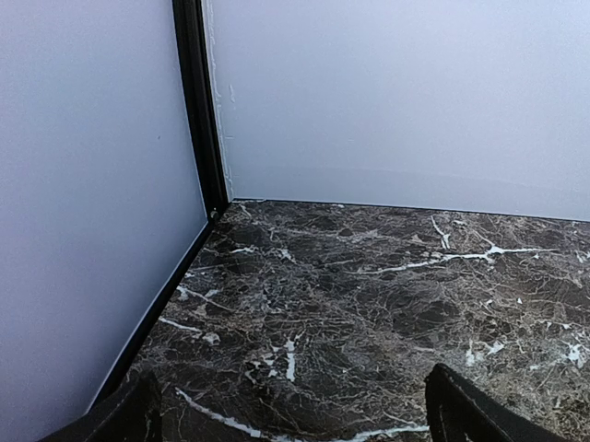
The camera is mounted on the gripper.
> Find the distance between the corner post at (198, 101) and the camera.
40.5 cm
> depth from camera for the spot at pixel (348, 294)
29.1 cm
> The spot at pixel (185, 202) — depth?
42.2 cm
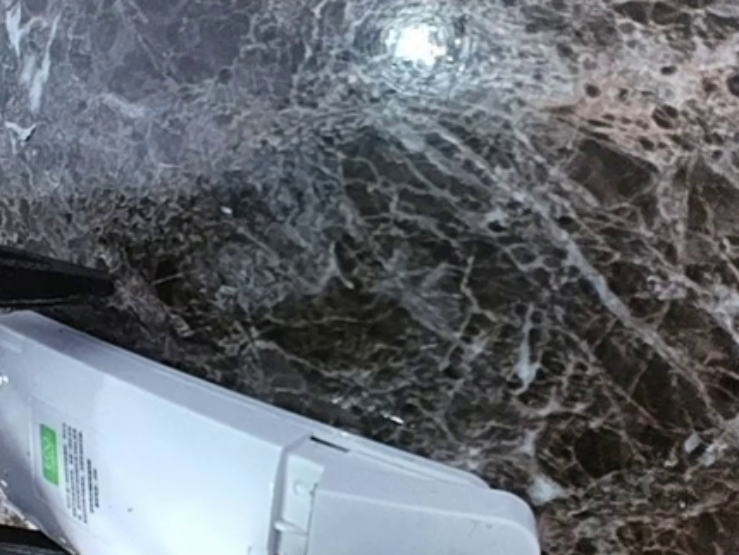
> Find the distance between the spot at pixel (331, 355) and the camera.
10.7 cm
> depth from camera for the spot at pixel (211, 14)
11.5 cm
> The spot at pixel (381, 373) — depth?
10.3 cm
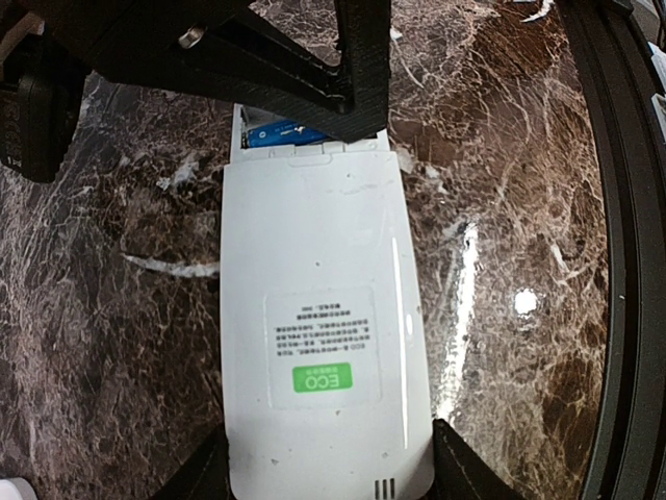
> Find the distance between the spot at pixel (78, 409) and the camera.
9.9 cm
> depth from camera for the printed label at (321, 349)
8.8 cm
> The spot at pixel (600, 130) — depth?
12.8 cm
